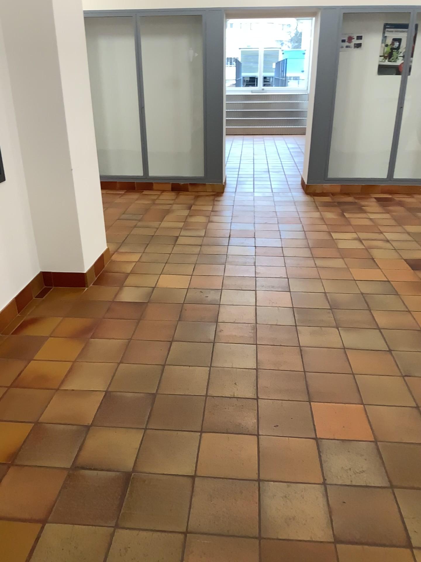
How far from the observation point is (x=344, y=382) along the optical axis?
7.93 ft

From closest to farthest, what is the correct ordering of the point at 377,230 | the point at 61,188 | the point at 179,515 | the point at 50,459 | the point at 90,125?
the point at 179,515 < the point at 50,459 < the point at 61,188 < the point at 90,125 < the point at 377,230

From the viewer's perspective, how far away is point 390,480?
1.82 m

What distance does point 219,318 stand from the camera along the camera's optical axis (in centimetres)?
305

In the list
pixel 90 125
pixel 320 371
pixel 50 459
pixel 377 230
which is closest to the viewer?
pixel 50 459

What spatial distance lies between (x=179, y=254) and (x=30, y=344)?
171 cm

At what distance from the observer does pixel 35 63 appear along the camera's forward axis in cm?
291

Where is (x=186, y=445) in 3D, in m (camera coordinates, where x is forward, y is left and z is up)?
(2.01, 0.10, -0.73)

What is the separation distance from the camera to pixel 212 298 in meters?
3.32

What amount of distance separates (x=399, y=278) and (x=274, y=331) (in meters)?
1.34

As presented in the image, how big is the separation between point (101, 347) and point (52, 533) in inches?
47.7

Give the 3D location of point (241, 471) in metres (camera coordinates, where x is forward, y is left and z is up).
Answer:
(1.87, -0.13, -0.79)

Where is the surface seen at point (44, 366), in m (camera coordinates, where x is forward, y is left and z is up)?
(2.54, 0.90, -0.50)

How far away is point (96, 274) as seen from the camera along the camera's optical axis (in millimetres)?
3674

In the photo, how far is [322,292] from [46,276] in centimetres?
204

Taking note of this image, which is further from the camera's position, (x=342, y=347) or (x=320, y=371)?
(x=342, y=347)

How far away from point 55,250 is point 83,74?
127 centimetres

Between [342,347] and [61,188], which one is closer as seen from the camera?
[342,347]

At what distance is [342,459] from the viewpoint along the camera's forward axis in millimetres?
1932

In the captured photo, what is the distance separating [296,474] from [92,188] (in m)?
2.57

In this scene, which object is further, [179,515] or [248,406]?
[248,406]

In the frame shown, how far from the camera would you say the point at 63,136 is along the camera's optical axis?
311cm

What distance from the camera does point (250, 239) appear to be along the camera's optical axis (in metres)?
4.51
